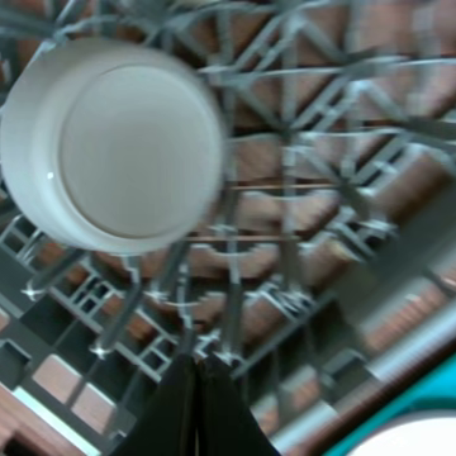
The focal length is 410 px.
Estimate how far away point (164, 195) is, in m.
0.21
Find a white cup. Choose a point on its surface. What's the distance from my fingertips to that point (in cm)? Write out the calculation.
Where the fingertips would meet: at (194, 374), depth: about 9.5 cm
White cup: at (114, 139), depth: about 19.3 cm
Forward = object depth - fingertip depth = 19.3 - 9.5 = 9.8 cm
Right of the fingertips: about -3.8 cm
Down from the fingertips: about -7.5 cm
Distance = sqrt(forward^2 + right^2 + down^2) = sqrt(9.8^2 + (-3.8)^2 + (-7.5)^2) = 12.9 cm
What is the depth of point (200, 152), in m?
0.21
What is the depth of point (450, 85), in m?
0.24
